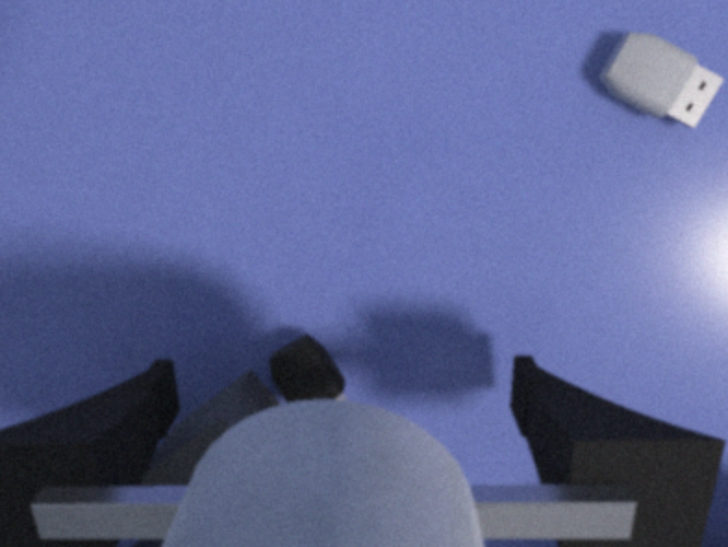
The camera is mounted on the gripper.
How do I reposition the tool tip sideways and up or down so it's aimed at the plug located at (x=306, y=371)? Use centimeters. Answer in JSON. Use signs: + is left and down.
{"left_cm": 1.1, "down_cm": -0.4}
What distance along the pointing axis separates the jaws from the plug located at (x=660, y=78)? Use centimeters. Answer in JSON.
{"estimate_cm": 1.4}
What is the projected distance from the fingertips to the point at (x=158, y=32) along the approach direction? Use centimeters. Answer in JSON.
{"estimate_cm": 2.6}
Would the jaws have to travel up or down in the wrist-cam image to be aimed directly at the plug located at (x=660, y=78)? Answer in JSON.
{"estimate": "up"}
Q: in the end effector's frame, how should the end effector translate to align with the point at (x=158, y=32)? Use centimeters. Answer in JSON. Count left and down as positive.
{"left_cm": 5.2, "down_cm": -9.7}
Does the end effector have to travel left to line up with the plug located at (x=660, y=78)? Answer in JSON.
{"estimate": false}
